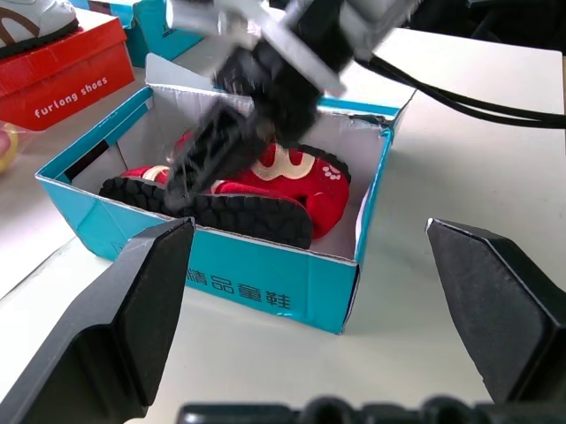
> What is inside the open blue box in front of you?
A pair of red shoes
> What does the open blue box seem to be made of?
Cardboard
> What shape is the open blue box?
It is a rectangular box with an open top.
> From where this photo was taken, how far away is the shoebox at (265,286)?
Approx. 209 mm.
